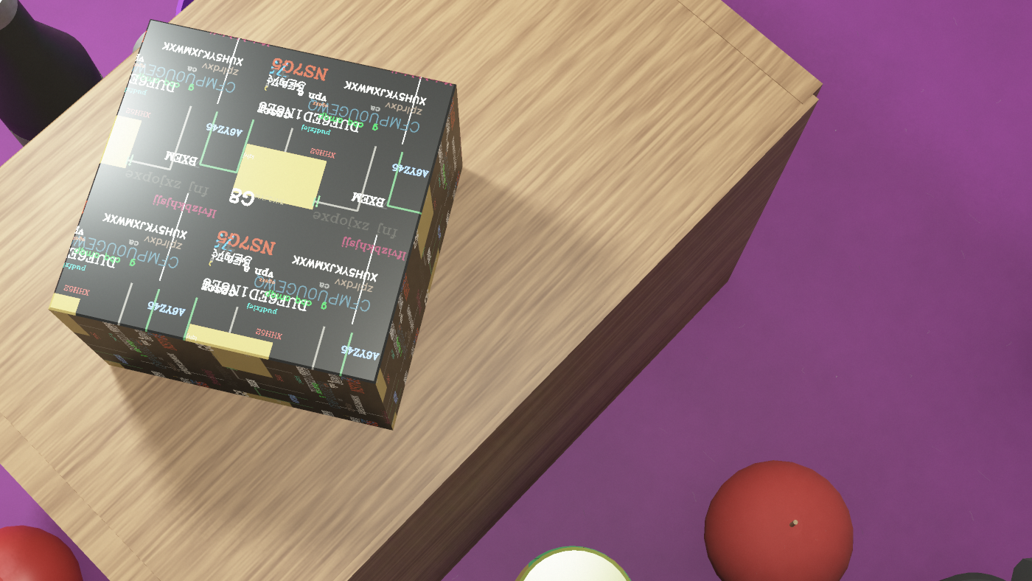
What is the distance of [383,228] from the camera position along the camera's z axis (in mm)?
507

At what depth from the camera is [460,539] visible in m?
0.740

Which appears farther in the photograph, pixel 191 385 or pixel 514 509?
pixel 514 509

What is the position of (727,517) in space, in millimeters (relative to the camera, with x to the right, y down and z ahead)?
(117, 126, 757)

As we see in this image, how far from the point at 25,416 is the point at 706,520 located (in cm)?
38.5

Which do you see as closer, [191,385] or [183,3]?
[191,385]

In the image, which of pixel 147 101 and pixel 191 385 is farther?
pixel 191 385

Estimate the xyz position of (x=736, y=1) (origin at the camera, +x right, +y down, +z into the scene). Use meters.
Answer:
(0.150, -0.196, 0.927)

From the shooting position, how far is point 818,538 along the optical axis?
0.743m

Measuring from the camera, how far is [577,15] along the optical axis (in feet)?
2.056

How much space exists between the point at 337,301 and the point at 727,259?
13.23 inches

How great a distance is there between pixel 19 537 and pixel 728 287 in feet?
1.462

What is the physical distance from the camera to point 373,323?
1.627 ft

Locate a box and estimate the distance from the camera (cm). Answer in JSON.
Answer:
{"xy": [265, 223], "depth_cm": 50.7}

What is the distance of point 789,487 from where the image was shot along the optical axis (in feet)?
2.471

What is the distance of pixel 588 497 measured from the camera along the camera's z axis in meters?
0.824

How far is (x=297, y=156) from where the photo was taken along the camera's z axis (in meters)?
0.516

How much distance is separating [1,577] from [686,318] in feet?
1.369
